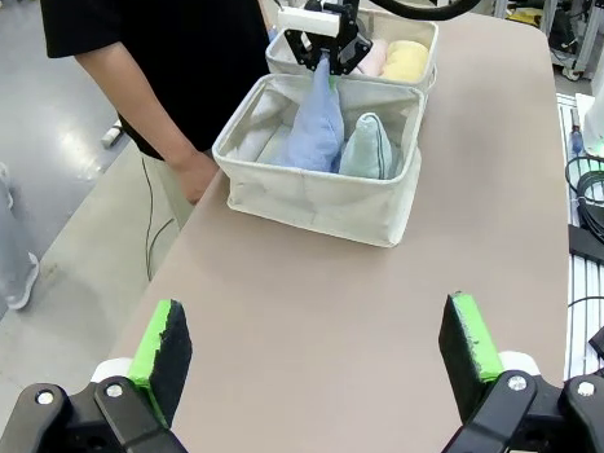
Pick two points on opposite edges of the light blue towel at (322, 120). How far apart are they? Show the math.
Real span: about 7.5 cm
Edges: (299, 110), (343, 130)
Span in the image = sqrt((343 - 299)^2 + (130 - 110)^2) = 48 px
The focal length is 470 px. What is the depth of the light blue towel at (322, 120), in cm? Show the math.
Distance = focal length * real span / span in the image = 470 * 7.5 / 48 = 73.4 cm
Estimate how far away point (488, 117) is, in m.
0.86
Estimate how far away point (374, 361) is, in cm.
56.5
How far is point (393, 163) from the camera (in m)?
0.67
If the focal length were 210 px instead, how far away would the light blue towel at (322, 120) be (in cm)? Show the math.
Distance = focal length * real span / span in the image = 210 * 7.5 / 48 = 32.8 cm
